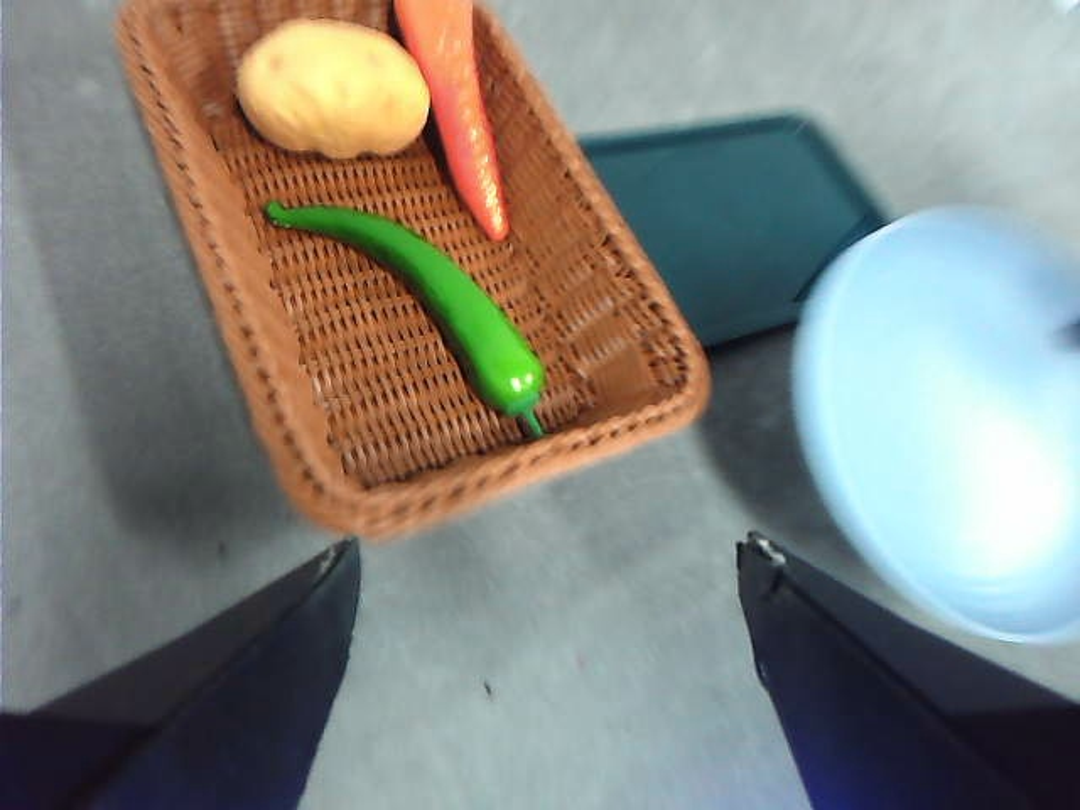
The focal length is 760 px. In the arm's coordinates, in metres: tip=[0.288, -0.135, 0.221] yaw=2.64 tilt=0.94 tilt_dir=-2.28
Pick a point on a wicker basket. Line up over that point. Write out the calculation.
Wicker basket: pixel (491, 481)
Spot straight below the gripper: (412, 742)
Error right in the picture ≈ 0.016 m
Error up in the picture ≈ 0.084 m
Picture right, in the arm's axes = (cos(yaw), sin(yaw)) = (cos(2.64), sin(2.64)) = (-0.877, 0.481)
Picture up, in the arm's axes = (-sin(yaw), cos(yaw)) = (-0.481, -0.877)
Move = error right × picture right + error up × picture up = 0.016 × (-0.877, 0.481) + 0.084 × (-0.481, -0.877) = (-0.054, -0.066) m
New position = tip + move = (0.288, -0.135) + (-0.054, -0.066) = (0.234, -0.201) m
Distance to move = √((-0.054)² + (-0.066)²) = 0.085 m
Lined up before the move (within 0.02 m)? 0.085 ≥ 0.02, so no
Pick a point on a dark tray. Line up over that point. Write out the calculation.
Dark tray: pixel (726, 210)
Spot straight below the gripper: (412, 742)
Error right in the picture ≈ 0.169 m
Error up in the picture ≈ 0.317 m
Picture right, in the arm's axes = (cos(yaw), sin(yaw)) = (cos(2.64), sin(2.64)) = (-0.877, 0.481)
Picture up, in the arm's axes = (-sin(yaw), cos(yaw)) = (-0.481, -0.877)
Move = error right × picture right + error up × picture up = 0.169 × (-0.877, 0.481) + 0.317 × (-0.481, -0.877) = (-0.301, -0.197) m
New position = tip + move = (0.288, -0.135) + (-0.301, -0.197) = (-0.013, -0.332) m
Distance to move = √((-0.301)² + (-0.197)²) = 0.360 m
Lined up before the move (within 0.02 m)? 0.360 ≥ 0.02, so no
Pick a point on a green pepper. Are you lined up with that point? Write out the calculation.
Green pepper: pixel (431, 296)
Spot straight below the gripper: (412, 742)
Error right in the picture ≈ -0.013 m (measured in the arm's xy plane; from this camera angle, the point appears right of the landing spot)
Error up in the picture ≈ 0.184 m
Picture right, in the arm's axes = (cos(yaw), sin(yaw)) = (cos(2.64), sin(2.64)) = (-0.877, 0.481)
Picture up, in the arm's axes = (-sin(yaw), cos(yaw)) = (-0.481, -0.877)
Move = error right × picture right + error up × picture up = -0.013 × (-0.877, 0.481) + 0.184 × (-0.481, -0.877) = (-0.077, -0.168) m
New position = tip + move = (0.288, -0.135) + (-0.077, -0.168) = (0.211, -0.303) m
Distance to move = √((-0.077)² + (-0.168)²) = 0.185 m
Lined up (within 0.02 m)? 0.185 ≥ 0.02, so no
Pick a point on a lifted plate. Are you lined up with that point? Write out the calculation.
Lifted plate: pixel (954, 424)
Spot straight below the gripper: (412, 742)
Error right in the picture ≈ 0.266 m
Error up in the picture ≈ 0.157 m
Picture right, in the arm's axes = (cos(yaw), sin(yaw)) = (cos(2.64), sin(2.64)) = (-0.877, 0.481)
Picture up, in the arm's axes = (-sin(yaw), cos(yaw)) = (-0.481, -0.877)
Move = error right × picture right + error up × picture up = 0.266 × (-0.877, 0.481) + 0.157 × (-0.481, -0.877) = (-0.309, -0.010) m
New position = tip + move = (0.288, -0.135) + (-0.309, -0.010) = (-0.021, -0.145) m
Distance to move = √((-0.309)² + (-0.010)²) = 0.309 m
Lined up (within 0.02 m)? 0.309 ≥ 0.02, so no
